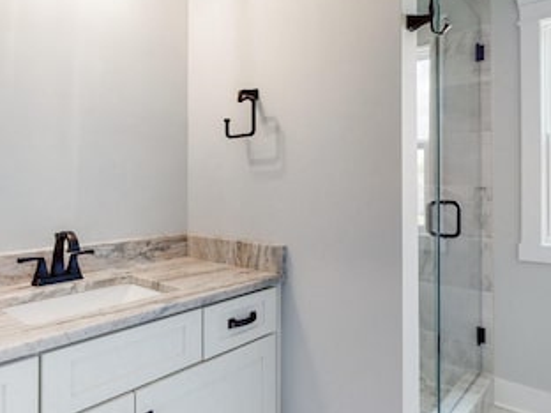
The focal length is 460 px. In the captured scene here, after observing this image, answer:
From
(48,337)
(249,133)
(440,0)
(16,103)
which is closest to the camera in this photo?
(48,337)

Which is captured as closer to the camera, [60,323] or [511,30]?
[60,323]

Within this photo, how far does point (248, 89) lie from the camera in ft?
6.11

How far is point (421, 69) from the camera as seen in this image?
2.14m

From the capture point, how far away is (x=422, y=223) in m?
2.33

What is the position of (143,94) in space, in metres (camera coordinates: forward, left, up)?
(1.93, 0.57, 0.49)

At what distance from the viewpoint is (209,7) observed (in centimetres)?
199

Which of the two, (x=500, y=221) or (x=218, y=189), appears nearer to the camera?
(x=218, y=189)

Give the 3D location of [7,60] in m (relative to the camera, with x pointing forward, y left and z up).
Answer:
(1.51, 0.93, 0.51)

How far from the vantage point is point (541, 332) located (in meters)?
2.56

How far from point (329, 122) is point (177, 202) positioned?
2.74ft

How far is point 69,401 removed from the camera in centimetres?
115

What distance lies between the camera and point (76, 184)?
1731 mm

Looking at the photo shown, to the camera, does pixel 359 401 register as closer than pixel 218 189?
Yes

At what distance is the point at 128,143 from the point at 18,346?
1.03 meters

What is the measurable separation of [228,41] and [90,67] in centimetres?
58

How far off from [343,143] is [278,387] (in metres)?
0.95

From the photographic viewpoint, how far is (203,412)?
1.48 m

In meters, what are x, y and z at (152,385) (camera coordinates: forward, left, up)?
(1.34, 0.36, -0.51)

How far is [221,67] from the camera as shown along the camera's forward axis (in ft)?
6.45

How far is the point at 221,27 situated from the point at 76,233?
1060 mm

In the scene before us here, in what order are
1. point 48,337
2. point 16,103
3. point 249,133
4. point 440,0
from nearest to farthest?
1. point 48,337
2. point 16,103
3. point 249,133
4. point 440,0

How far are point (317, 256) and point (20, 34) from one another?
1.32 m
